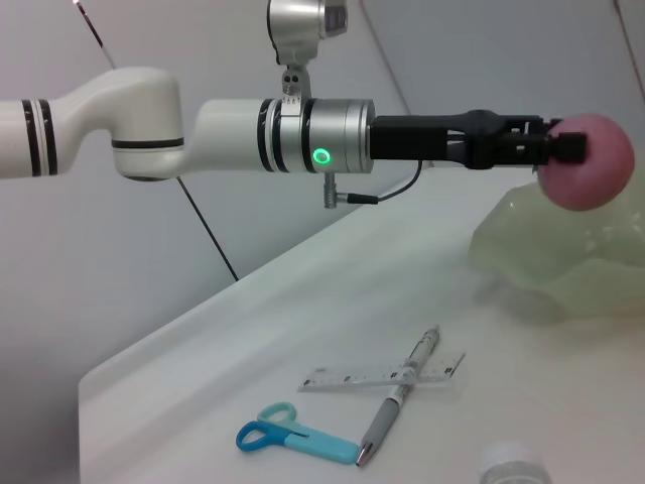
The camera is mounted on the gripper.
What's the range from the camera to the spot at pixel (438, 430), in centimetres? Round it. Around 39 centimetres
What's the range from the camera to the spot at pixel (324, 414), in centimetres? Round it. Around 47 centimetres
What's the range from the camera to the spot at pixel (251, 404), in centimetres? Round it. Around 53 centimetres
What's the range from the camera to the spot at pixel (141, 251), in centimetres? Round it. Around 86 centimetres
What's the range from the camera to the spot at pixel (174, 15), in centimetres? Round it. Around 82 centimetres
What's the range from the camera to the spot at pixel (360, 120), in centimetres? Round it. Around 45 centimetres
